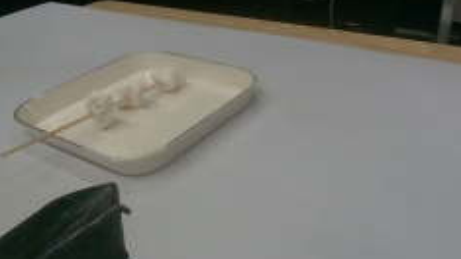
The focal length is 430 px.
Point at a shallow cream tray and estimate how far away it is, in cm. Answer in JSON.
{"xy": [153, 132], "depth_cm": 32.5}
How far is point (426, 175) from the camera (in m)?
0.270
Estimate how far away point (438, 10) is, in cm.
163.4
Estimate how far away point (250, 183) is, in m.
0.273
